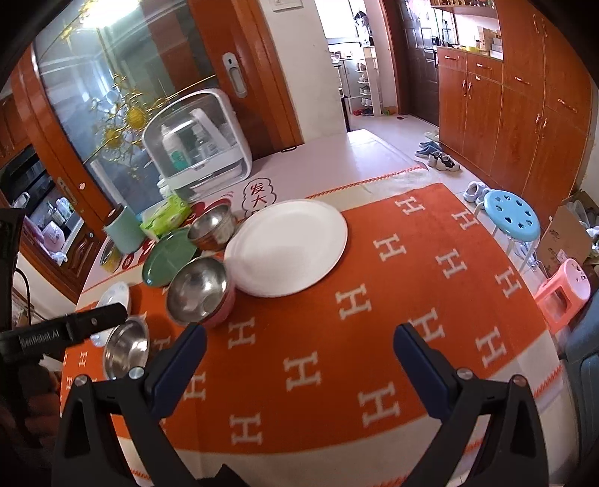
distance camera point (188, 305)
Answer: It's 33.0 centimetres away.
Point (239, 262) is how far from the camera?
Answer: It's about 40.5 centimetres away.
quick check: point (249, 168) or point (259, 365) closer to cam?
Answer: Point (259, 365) is closer to the camera.
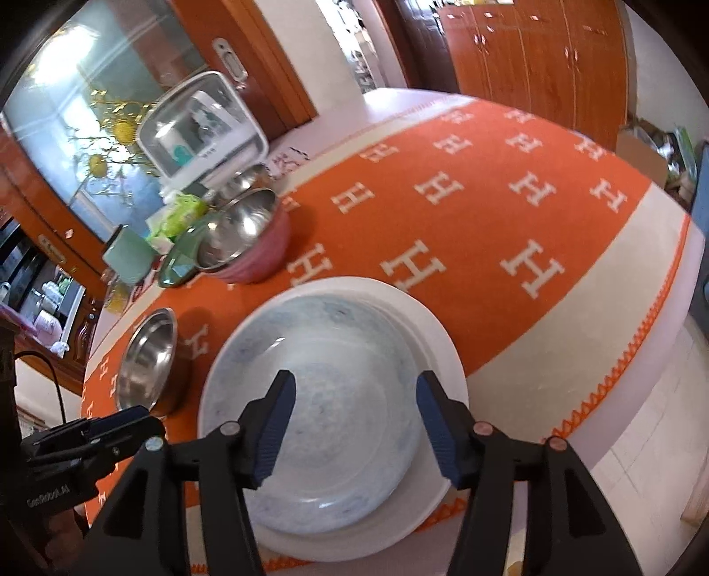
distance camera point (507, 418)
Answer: It's 14.3 centimetres away.
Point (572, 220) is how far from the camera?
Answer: It's about 19.3 centimetres away.
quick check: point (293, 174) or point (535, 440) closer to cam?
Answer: Point (535, 440) is closer to the camera.
